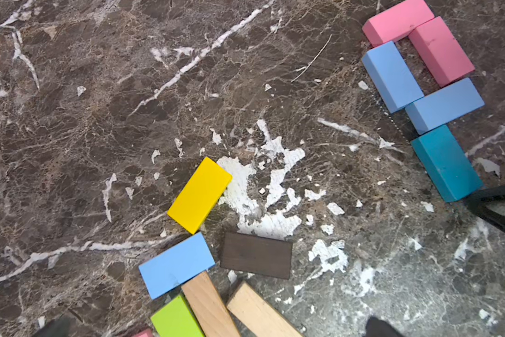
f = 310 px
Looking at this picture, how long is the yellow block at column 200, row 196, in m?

~0.060m

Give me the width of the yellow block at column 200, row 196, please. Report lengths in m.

~0.031m

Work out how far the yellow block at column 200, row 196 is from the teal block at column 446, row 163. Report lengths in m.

~0.224m

